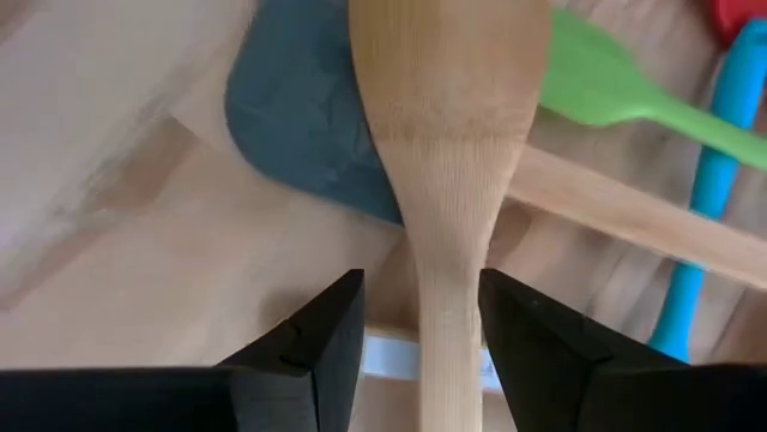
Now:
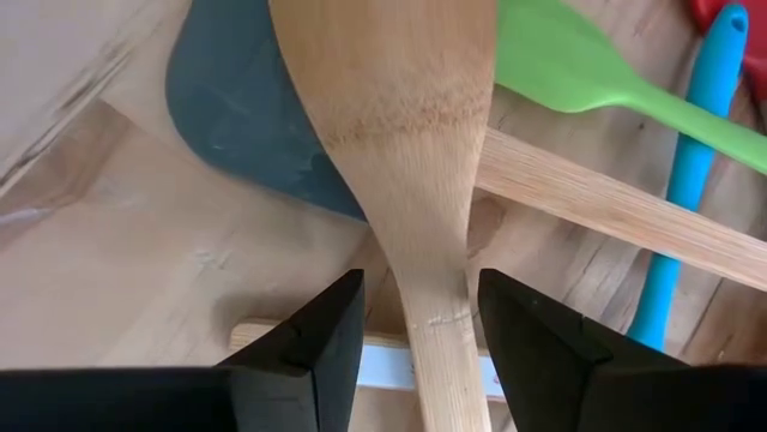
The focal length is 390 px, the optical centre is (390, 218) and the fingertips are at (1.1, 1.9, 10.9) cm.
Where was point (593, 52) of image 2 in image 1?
[619, 71]
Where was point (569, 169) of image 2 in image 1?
[594, 180]
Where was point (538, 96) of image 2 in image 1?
[565, 111]
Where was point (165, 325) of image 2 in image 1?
[219, 320]
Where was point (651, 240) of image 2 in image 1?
[671, 247]
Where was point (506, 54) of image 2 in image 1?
[546, 80]
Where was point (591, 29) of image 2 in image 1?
[617, 47]
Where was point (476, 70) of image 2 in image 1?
[523, 95]
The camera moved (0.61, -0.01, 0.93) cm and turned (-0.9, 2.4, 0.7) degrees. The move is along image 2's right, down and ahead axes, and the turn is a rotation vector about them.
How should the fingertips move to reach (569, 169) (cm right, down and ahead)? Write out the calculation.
Match in image 1: (594, 180)
Lens distortion: small
Without the rotation = (594, 180) rotated by (0.9, -2.4, -0.7) degrees = (573, 172)
Parallax in x = 573 - 569 = 4 px, too small to triangulate
Depth by eye ≈ 12.2 cm
Right of the camera = (x - centre x) · depth / focal length = (569 - 390) · 12.2 / 390 = 5.6 cm
Down from the camera = (y - centre y) · depth / focal length = (169 - 218) · 12.2 / 390 = -1.5 cm
Offset = (right, down, depth) - fingertips = (5.6, -1.5, 12.2) - (1.1, 1.9, 10.9) = (4.5, -3.4, 1.3) cm
If I closed now, would that point be between the fingertips? no
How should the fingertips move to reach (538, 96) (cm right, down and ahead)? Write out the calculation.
Match in image 1: (565, 111)
Lens distortion: small
Without the rotation = (565, 111) rotated by (0.9, -2.4, -0.7) degrees = (545, 104)
Parallax in y = 104 - 96 = 8 px, too small to triangulate
Depth by eye ≈ 13.2 cm
Right of the camera = (x - centre x) · depth / focal length = (538 - 390) · 13.2 / 390 = 5.0 cm
Down from the camera = (y - centre y) · depth / focal length = (96 - 218) · 13.2 / 390 = -4.1 cm
Offset = (right, down, depth) - fingertips = (5.0, -4.1, 13.2) - (1.1, 1.9, 10.9) = (3.9, -6.0, 2.3) cm
If I closed now, would that point be between the fingertips? no
